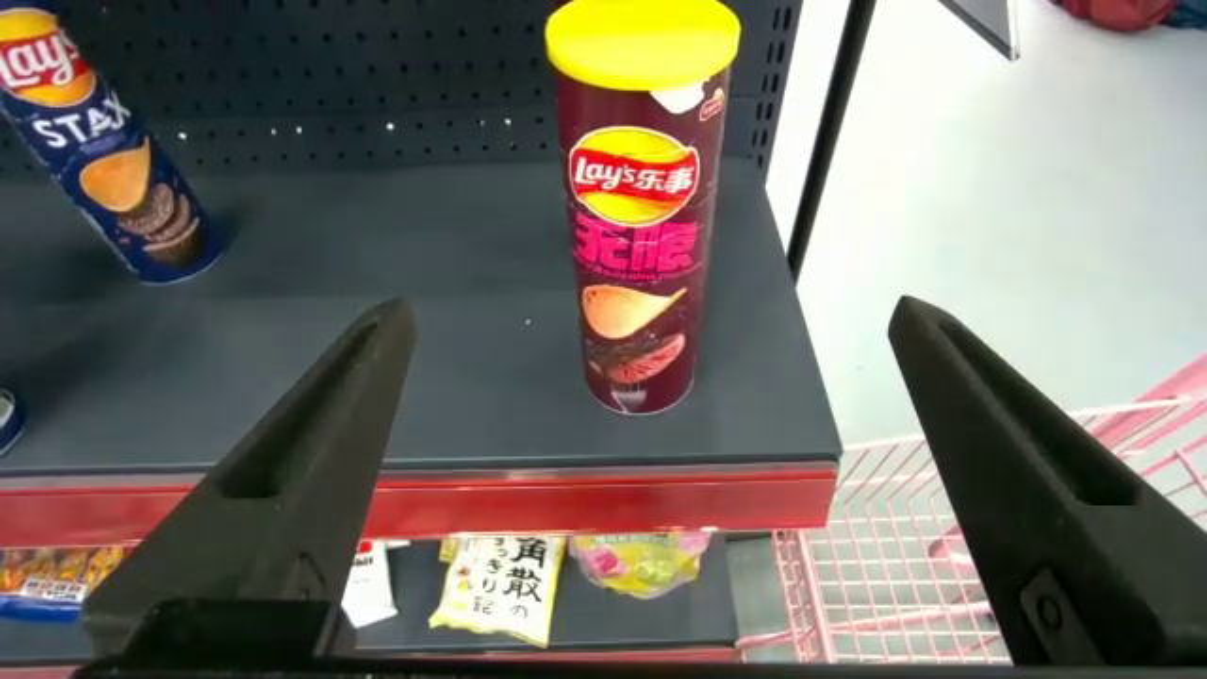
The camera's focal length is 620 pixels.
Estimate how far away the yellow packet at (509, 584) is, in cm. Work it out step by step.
Physical size ≈ 12.3 cm
Edges: (448, 573), (556, 593)
Size in pixels = √((556 - 448)² + (593 - 573)²) = 110 px
Depth = focal length · physical size / size in pixels = 620 · 12.3 / 110 = 69.3 cm
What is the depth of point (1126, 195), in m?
1.92
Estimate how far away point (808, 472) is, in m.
0.34
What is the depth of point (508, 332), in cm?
40.5
